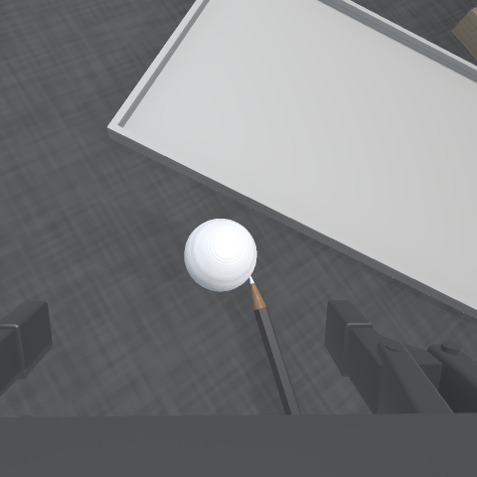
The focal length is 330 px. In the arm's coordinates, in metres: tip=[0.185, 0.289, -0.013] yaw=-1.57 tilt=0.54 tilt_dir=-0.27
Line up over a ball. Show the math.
Ball: pixel (220, 254)
Spot straight below the gripper: (179, 329)
Error right in the picture ≈ 0.018 m
Error up in the picture ≈ 0.035 m
Picture right, in the arm's axes = (cos(yaw), sin(yaw)) = (cos(-1.57), sin(-1.57)) = (0.001, -1.000)
Picture up, in the arm's axes = (-sin(yaw), cos(yaw)) = (1.000, 0.001)
Move = error right * picture right + error up * picture up = 0.018 * (0.001, -1.000) + 0.035 * (1.000, 0.001) = (0.035, -0.018) m
Goal = tip + move = (0.185, 0.289) + (0.035, -0.018) = (0.220, 0.271) m
Length of the move = sqrt(0.035^2 + (-0.018)^2) = 0.039 m
Lined up already (within 0.02 m)? 0.039 >= 0.02, so no
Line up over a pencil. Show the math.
Pencil: pixel (274, 353)
Spot straight below the gripper: (179, 329)
Error right in the picture ≈ 0.054 m
Error up in the picture ≈ -0.014 m
Picture right, in the arm's axes = (cos(yaw), sin(yaw)) = (cos(-1.57), sin(-1.57)) = (0.001, -1.000)
Picture up, in the arm's axes = (-sin(yaw), cos(yaw)) = (1.000, 0.001)
Move = error right * picture right + error up * picture up = 0.054 * (0.001, -1.000) + (-0.014) * (1.000, 0.001) = (-0.014, -0.054) m
Goal = tip + move = (0.185, 0.289) + (-0.014, -0.054) = (0.171, 0.235) m
Length of the move = sqrt((-0.014)^2 + (-0.054)^2) = 0.056 m
Lined up already (within 0.02 m)? 0.056 >= 0.02, so no
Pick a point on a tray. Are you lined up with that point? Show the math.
Tray: pixel (356, 144)
Spot straight below the gripper: (179, 329)
Error right in the picture ≈ 0.128 m
Error up in the picture ≈ 0.133 m
Picture right, in the arm's axes = (cos(yaw), sin(yaw)) = (cos(-1.57), sin(-1.57)) = (0.001, -1.000)
Picture up, in the arm's axes = (-sin(yaw), cos(yaw)) = (1.000, 0.001)
Move = error right * picture right + error up * picture up = 0.128 * (0.001, -1.000) + 0.133 * (1.000, 0.001) = (0.133, -0.128) m
Goal = tip + move = (0.185, 0.289) + (0.133, -0.128) = (0.318, 0.161) m
Length of the move = sqrt(0.133^2 + (-0.128)^2) = 0.185 m
Lined up (within 0.02 m)? 0.185 >= 0.02, so no
